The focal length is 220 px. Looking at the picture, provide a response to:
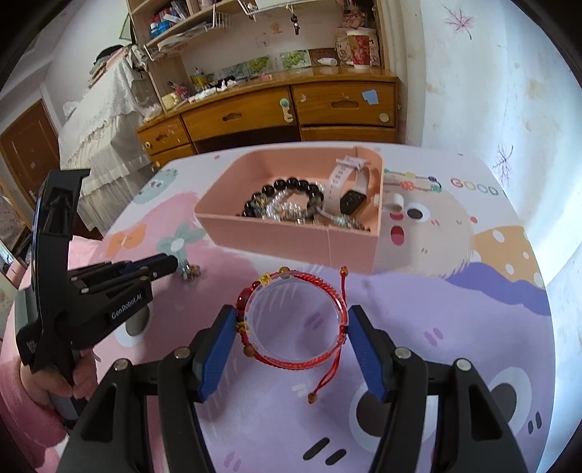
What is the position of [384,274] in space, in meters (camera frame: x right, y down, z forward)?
(0.077, 0.020, 0.174)

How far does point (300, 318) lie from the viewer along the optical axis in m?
0.17

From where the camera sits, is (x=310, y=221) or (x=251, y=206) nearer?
(x=310, y=221)

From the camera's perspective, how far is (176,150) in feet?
2.90

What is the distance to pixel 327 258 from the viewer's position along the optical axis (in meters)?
0.18

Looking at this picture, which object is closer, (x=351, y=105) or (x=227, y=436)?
(x=227, y=436)

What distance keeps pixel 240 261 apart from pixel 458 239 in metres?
0.22

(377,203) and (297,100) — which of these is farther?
(297,100)

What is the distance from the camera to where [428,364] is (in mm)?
68

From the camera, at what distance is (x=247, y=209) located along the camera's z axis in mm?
237

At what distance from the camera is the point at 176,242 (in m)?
0.25

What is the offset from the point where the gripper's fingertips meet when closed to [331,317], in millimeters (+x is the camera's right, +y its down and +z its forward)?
(29, 14, 32)

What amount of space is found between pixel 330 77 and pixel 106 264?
72.1 centimetres

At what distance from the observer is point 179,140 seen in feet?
2.73

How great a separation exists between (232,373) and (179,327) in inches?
2.79

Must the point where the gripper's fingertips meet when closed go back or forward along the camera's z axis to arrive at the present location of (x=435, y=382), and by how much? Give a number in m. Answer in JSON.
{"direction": "back", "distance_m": 0.070}

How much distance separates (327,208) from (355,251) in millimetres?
58

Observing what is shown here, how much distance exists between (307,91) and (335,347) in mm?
734

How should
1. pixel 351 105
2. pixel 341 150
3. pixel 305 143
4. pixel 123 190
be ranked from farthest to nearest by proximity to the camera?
pixel 123 190, pixel 351 105, pixel 305 143, pixel 341 150

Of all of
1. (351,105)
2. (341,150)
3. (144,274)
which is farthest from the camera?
(351,105)

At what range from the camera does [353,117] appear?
61.7cm

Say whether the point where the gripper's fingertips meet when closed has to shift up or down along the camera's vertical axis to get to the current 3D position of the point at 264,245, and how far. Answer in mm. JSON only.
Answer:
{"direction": "up", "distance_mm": 41}

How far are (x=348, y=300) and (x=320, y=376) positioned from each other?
6.3 cm

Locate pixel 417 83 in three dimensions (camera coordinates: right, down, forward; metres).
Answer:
(0.300, -0.400, 0.354)

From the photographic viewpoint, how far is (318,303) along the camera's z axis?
170 mm

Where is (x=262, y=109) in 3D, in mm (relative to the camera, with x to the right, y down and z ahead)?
(-102, -498, 666)

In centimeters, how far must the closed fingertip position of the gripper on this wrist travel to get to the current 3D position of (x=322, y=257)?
6.6
